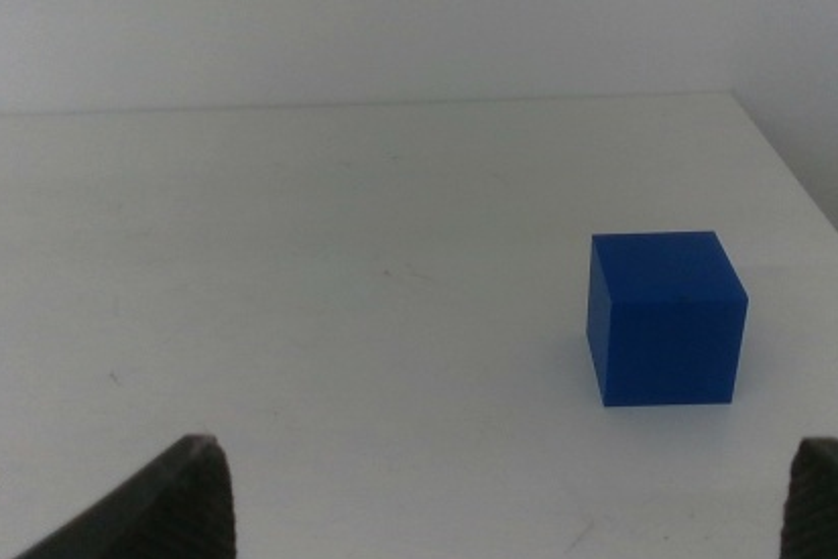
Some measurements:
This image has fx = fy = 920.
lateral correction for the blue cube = right
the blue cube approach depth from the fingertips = 21 centimetres
